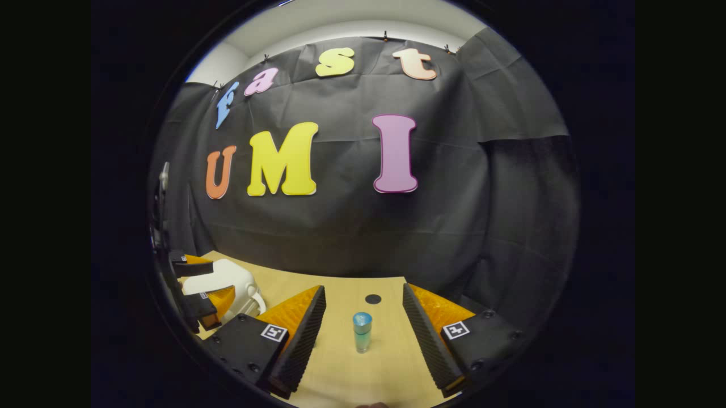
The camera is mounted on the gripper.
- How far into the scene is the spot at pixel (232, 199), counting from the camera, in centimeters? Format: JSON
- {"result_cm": 73.1}
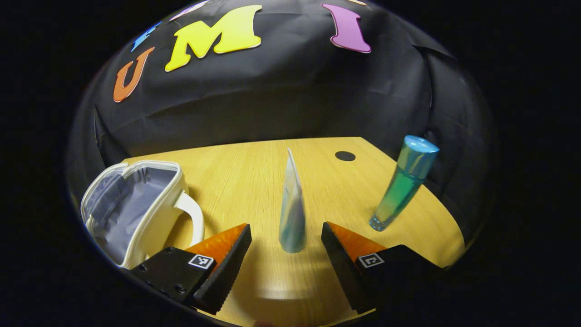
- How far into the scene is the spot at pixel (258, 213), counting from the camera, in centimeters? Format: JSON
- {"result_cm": 19.5}
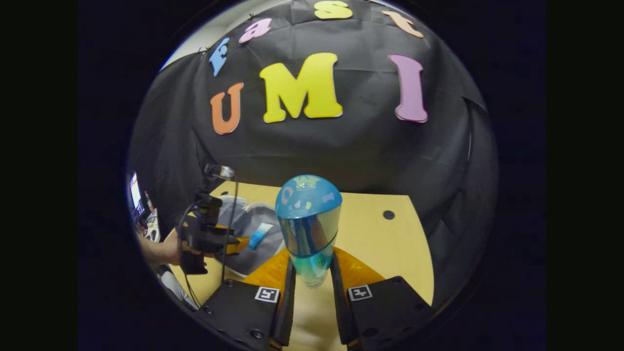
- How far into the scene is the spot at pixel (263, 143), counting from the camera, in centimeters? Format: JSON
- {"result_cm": 74.6}
